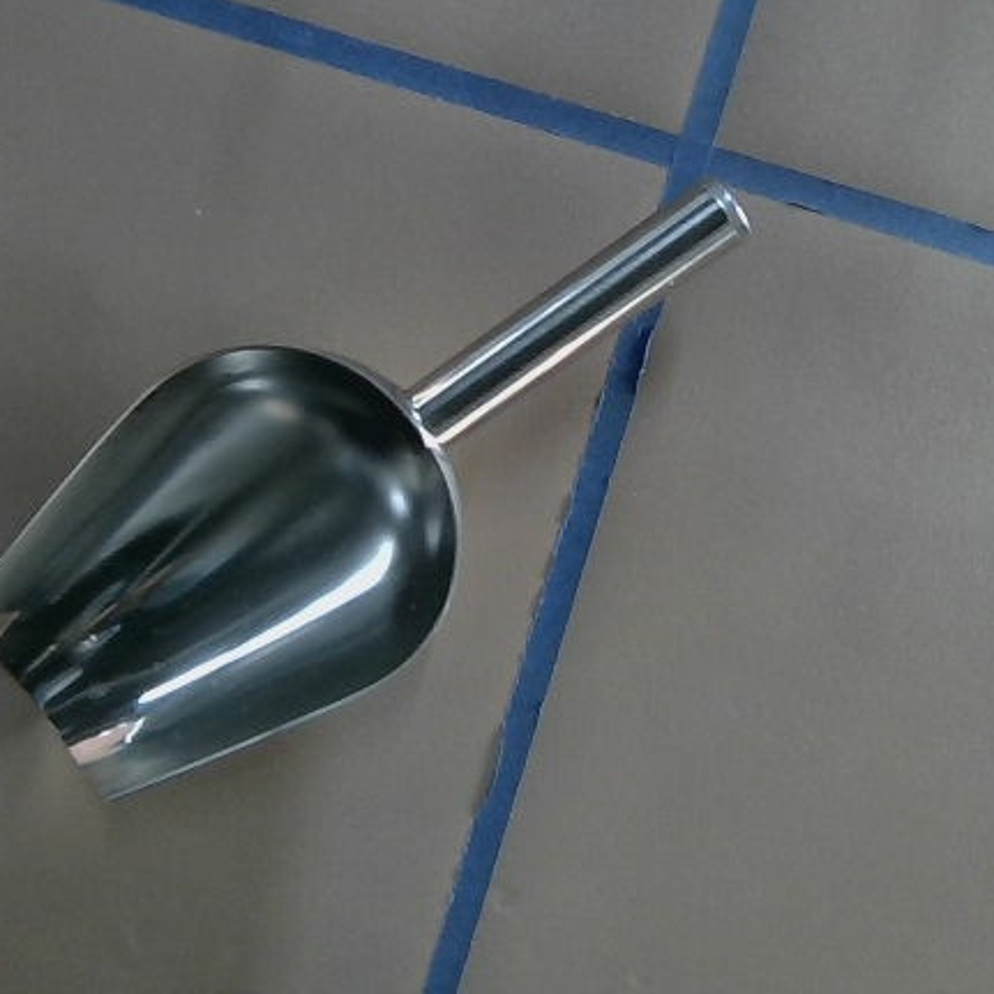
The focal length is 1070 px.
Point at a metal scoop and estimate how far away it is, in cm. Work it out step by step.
Pixel: (241, 561)
Opposite edges: (42, 705), (723, 187)
Size in the image = √((723 - 42)² + (705 - 187)²) = 856 px
Physical size ≈ 23.3 cm
Depth = focal length · physical size / size in the image = 1070 · 23.3 / 856 = 29.1 cm
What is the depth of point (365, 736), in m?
0.317
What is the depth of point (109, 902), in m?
0.317
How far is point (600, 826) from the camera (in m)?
0.320
